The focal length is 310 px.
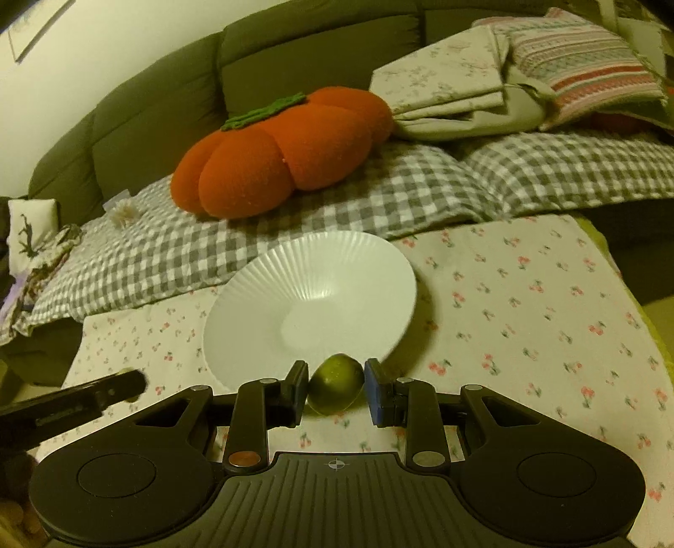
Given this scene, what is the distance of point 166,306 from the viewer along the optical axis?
16.64 inches

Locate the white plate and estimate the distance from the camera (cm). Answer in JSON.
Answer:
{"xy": [253, 304], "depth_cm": 33.8}

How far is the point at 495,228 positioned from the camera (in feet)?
1.051

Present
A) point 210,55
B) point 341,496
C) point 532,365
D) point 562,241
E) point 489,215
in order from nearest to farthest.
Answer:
point 341,496
point 532,365
point 562,241
point 489,215
point 210,55

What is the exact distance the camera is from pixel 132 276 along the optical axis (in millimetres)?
437

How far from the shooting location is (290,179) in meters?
0.365

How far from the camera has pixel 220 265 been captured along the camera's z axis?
405 mm

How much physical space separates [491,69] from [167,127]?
875 mm

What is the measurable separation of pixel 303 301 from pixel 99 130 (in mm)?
1127

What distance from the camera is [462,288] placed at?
0.299m

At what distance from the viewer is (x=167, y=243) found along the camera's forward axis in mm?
438

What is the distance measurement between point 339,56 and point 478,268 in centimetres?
68.6

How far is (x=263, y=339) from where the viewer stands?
311mm

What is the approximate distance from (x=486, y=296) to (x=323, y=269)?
0.577ft

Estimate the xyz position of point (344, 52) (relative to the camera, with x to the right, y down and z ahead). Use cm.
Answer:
(1.6, -61.2, 63.9)

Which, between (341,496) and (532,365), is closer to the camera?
(341,496)

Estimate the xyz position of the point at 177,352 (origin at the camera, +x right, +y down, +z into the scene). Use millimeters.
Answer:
(-196, 74, 344)

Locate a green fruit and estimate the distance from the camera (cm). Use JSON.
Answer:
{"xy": [336, 385], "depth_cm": 12.6}

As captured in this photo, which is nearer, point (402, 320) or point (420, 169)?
point (402, 320)
